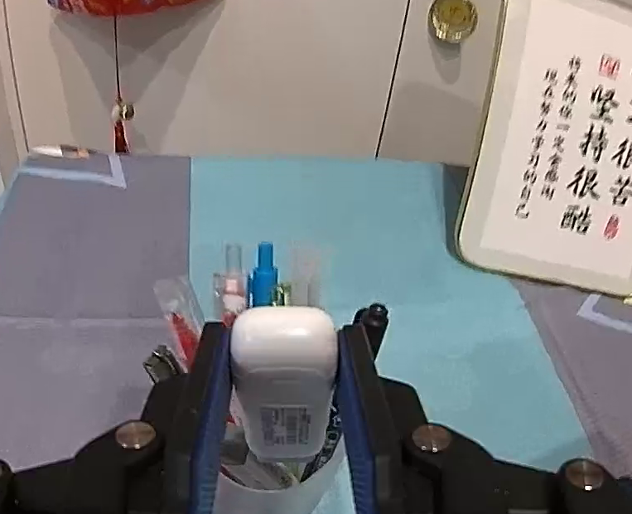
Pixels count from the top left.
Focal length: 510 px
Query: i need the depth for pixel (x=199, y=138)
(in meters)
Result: 0.680 m
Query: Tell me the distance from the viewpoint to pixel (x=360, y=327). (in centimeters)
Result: 12.2 cm
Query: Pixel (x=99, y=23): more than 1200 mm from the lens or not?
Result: no
